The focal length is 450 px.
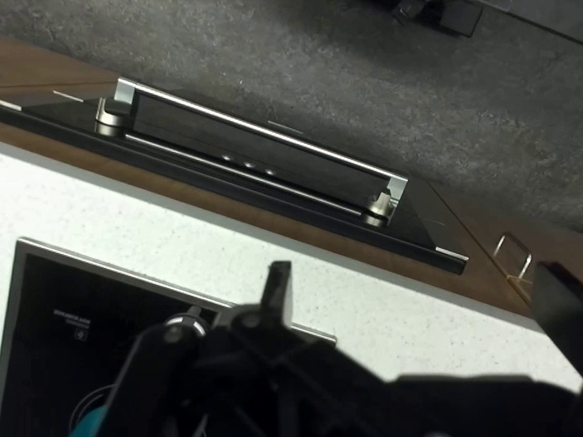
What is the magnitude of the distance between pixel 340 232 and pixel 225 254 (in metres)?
0.183

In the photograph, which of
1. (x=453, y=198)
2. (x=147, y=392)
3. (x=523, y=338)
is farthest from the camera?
(x=453, y=198)

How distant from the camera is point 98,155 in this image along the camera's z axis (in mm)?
550

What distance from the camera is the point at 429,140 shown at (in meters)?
1.162

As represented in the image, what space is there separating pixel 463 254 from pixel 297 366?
497 millimetres

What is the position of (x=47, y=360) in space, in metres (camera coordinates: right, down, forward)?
(-0.242, 0.142, 0.461)

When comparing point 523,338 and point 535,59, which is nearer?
point 523,338

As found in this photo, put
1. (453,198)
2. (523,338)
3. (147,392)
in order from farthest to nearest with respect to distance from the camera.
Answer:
(453,198) → (523,338) → (147,392)

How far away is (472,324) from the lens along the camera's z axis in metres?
0.399

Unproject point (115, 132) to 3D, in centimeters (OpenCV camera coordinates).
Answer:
(-22.2, -10.9, 58.5)

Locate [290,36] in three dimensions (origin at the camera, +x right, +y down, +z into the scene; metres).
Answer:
(-0.001, -0.463, 1.135)

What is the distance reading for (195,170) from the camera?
1.824 ft

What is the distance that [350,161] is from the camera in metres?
0.645

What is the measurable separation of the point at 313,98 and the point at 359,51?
0.164 metres

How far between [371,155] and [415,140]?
120 millimetres

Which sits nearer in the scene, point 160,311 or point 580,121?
point 160,311

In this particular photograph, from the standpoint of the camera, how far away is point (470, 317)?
39.7 centimetres

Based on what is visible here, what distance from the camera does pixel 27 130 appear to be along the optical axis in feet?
1.770

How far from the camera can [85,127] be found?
56.6 cm

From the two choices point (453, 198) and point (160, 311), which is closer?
point (160, 311)

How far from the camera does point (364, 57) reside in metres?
1.125

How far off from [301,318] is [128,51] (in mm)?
1041

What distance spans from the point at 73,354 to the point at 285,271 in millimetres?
394
